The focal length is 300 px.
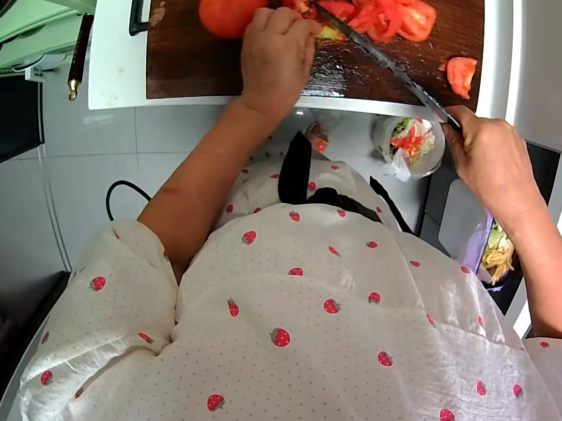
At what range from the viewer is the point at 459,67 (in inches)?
11.73

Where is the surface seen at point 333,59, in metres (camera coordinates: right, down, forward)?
(0.057, -0.176, 0.313)

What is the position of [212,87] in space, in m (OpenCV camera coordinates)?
(-0.080, -0.134, 0.308)

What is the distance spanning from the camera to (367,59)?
311mm

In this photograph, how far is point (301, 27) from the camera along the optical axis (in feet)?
0.81

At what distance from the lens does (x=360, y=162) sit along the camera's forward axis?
1200 mm

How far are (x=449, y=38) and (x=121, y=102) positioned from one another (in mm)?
439

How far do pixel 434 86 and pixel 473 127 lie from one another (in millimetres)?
157

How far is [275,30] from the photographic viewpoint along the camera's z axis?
0.796 ft

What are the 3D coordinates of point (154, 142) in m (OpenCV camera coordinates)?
(-0.518, -0.263, 1.108)

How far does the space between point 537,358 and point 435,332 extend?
0.15 metres

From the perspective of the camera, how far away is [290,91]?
0.891ft

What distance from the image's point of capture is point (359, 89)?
13.11 inches

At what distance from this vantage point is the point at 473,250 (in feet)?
2.06

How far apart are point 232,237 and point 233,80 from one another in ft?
0.62

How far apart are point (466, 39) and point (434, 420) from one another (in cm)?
42.2

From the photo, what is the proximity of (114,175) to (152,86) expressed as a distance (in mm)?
971

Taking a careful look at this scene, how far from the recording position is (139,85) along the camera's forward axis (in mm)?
330
